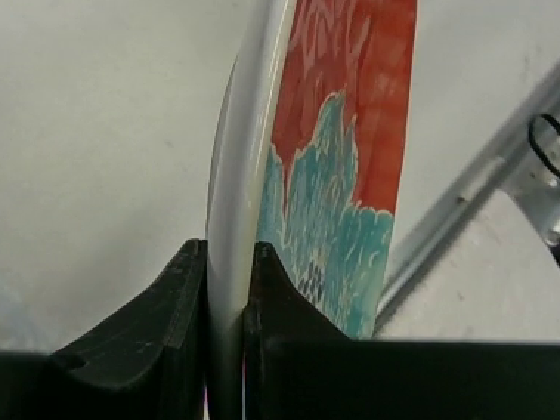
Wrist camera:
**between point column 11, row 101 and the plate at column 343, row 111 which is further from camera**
point column 11, row 101

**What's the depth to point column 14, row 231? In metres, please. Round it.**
0.41 m

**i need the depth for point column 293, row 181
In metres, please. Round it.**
0.18 m

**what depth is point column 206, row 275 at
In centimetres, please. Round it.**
12 cm

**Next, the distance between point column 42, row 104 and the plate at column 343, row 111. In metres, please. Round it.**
0.29 m

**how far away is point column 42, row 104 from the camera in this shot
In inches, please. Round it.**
17 in

